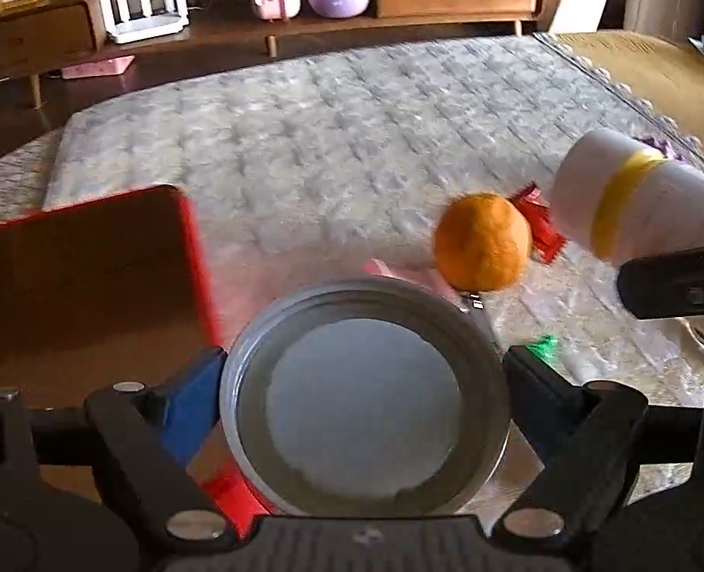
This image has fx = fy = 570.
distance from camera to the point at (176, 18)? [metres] 1.574
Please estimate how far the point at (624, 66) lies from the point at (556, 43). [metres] 0.084
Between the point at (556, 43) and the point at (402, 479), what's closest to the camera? point at (402, 479)
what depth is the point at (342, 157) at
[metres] 0.424
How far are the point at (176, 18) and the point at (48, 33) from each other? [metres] 0.407
